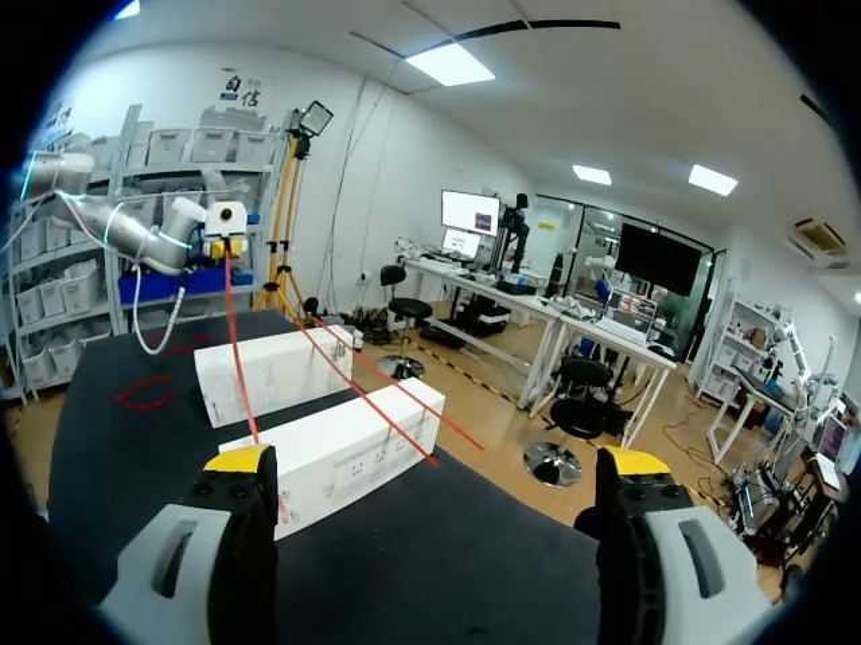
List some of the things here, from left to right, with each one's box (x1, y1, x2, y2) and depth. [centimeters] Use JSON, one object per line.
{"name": "white cardboard box", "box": [194, 327, 352, 427], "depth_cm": 39.7}
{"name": "yellow tripod", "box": [253, 133, 309, 318], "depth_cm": 175.1}
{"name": "white cardboard box", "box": [260, 378, 445, 540], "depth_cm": 23.9}
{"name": "black stool", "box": [377, 265, 432, 380], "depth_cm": 220.1}
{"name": "computer monitor", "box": [441, 191, 500, 236], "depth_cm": 235.0}
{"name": "computer monitor", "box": [443, 228, 480, 258], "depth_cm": 253.6}
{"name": "black stool", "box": [523, 357, 612, 488], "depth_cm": 131.8}
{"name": "laptop", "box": [595, 288, 658, 345], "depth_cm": 159.9}
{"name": "black television screen", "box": [615, 223, 702, 296], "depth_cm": 141.8}

